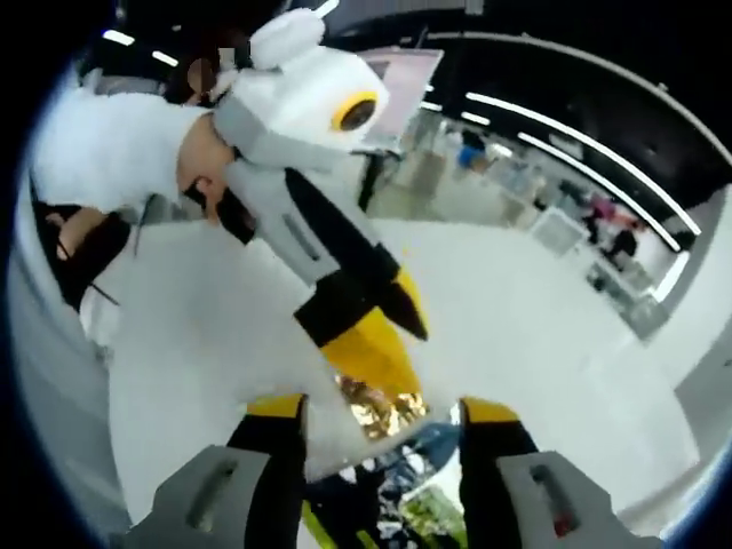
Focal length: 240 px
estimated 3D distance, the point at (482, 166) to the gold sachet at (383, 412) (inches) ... 114.2
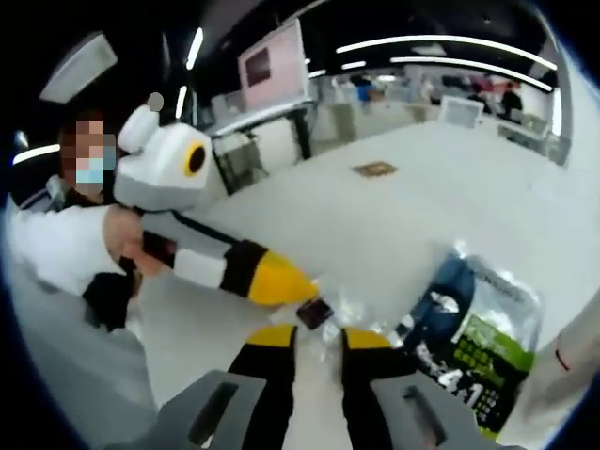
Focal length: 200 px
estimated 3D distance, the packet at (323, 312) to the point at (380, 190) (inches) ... 7.5
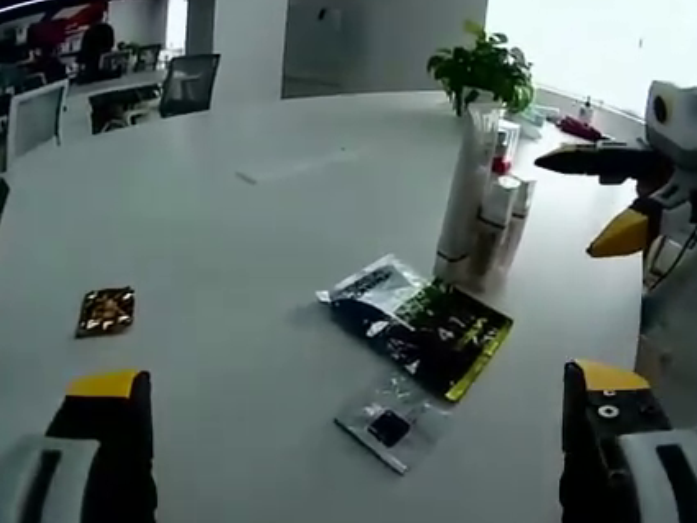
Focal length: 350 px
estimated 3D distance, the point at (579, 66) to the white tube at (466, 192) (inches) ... 95.9
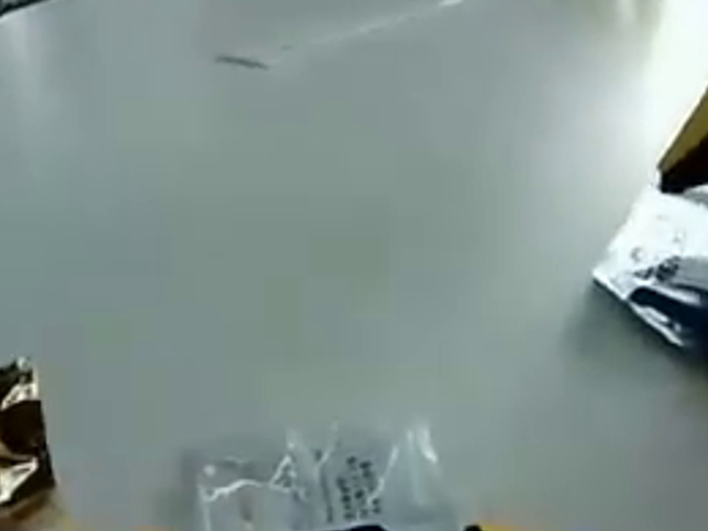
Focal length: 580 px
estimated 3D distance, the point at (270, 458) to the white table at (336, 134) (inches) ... 7.5
